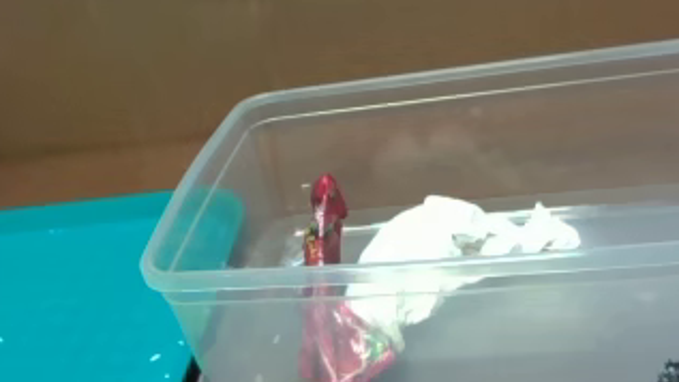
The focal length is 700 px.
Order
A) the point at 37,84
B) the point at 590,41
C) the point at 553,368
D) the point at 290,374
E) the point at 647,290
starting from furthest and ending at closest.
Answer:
1. the point at 37,84
2. the point at 590,41
3. the point at 290,374
4. the point at 553,368
5. the point at 647,290

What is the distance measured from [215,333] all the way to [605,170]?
0.258 m

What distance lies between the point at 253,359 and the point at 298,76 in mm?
366

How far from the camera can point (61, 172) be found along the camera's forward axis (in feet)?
2.137

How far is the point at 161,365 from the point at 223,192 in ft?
0.335

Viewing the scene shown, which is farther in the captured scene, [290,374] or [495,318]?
[290,374]

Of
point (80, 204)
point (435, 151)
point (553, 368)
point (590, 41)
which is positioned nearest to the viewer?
point (553, 368)

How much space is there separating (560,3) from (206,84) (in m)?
0.317

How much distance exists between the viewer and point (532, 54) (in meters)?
0.593

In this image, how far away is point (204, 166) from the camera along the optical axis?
35.9 centimetres

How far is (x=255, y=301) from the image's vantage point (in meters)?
0.278

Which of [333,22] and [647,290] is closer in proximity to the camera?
[647,290]

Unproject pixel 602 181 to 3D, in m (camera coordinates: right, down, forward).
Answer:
(0.160, -0.007, 0.428)

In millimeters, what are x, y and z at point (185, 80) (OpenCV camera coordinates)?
(-143, -103, 636)

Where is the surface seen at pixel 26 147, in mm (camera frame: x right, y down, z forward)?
(-319, -45, 694)

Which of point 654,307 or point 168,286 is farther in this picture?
point 168,286

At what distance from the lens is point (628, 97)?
0.398m

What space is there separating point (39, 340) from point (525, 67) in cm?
33.4

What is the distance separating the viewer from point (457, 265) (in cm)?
25.6

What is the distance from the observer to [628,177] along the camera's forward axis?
42.3cm

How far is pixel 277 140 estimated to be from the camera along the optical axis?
0.431m

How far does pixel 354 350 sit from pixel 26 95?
51.0 cm

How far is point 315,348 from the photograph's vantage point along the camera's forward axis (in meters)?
0.292
